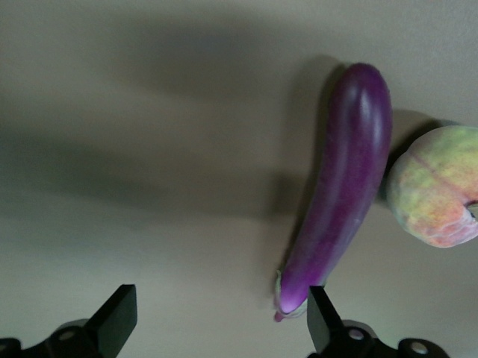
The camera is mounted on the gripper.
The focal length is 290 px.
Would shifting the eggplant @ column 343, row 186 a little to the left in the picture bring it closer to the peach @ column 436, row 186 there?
no

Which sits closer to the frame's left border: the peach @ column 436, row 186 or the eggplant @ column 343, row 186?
the eggplant

